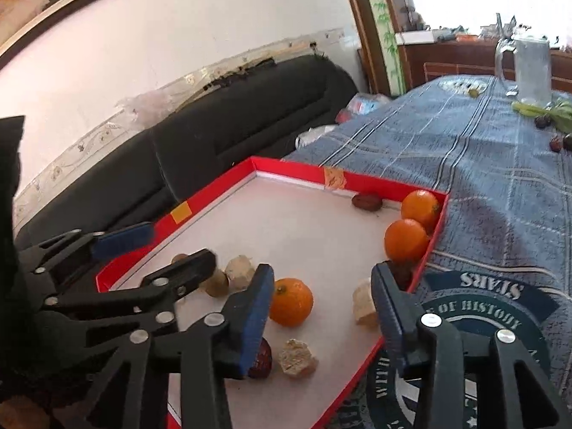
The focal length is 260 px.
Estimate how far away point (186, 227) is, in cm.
28.6
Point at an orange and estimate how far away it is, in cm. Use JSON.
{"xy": [291, 302], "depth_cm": 15.1}
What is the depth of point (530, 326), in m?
0.114
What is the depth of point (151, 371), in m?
0.053
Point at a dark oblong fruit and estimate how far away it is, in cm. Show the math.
Position in the image: (367, 201)
Endpoints: (351, 199), (383, 204)
Size in the image = √((383 − 351)² + (204 − 199)²) = 32 px
Real size ≈ 3.1 cm
Distance from the camera = focal length × real size ÷ size in the image = 260 × 3.1 ÷ 32 = 25.2 cm
